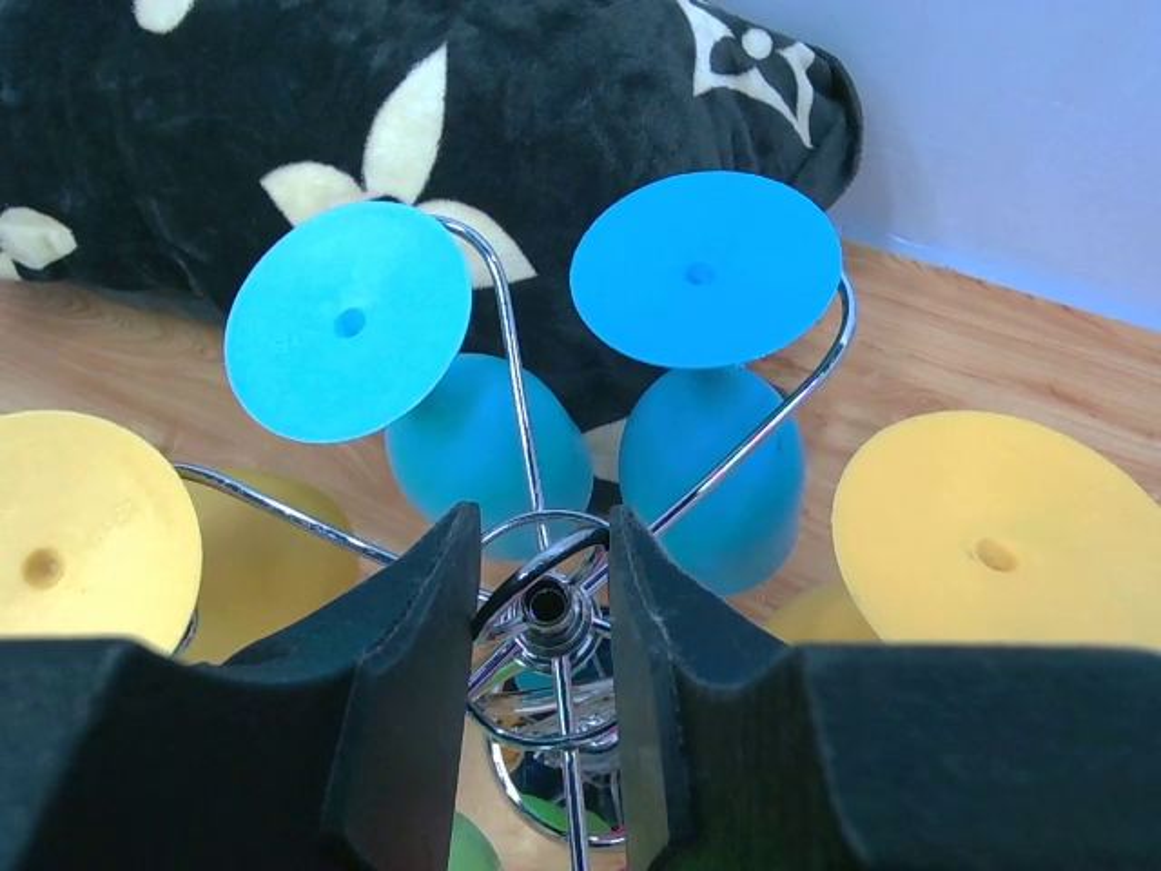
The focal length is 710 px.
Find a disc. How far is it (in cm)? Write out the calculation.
Pixel: (708, 271)
Edge pixels: (572, 269), (840, 269)
Size in pixels = 840 - 572 = 268 px
Physical size ≈ 7.4 cm
Distance from the camera = focal length × physical size / size in pixels = 710 × 7.4 / 268 = 19.6 cm
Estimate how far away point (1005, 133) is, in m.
0.502
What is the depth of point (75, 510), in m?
0.163
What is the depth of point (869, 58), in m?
0.501
